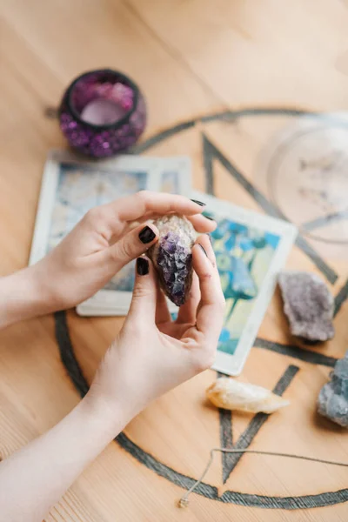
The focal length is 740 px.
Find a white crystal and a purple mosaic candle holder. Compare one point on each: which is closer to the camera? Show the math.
White crystal: pixel (244, 397), depth ≈ 50.2 cm
Purple mosaic candle holder: pixel (102, 113), depth ≈ 57.2 cm
Depths: 50.2 < 57.2
Answer: white crystal
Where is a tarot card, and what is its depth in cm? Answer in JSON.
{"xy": [244, 274], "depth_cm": 54.6}
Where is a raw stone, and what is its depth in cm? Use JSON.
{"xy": [174, 256], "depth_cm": 45.8}
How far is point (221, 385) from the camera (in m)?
0.50
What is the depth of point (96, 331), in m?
0.53
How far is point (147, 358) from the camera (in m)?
0.45
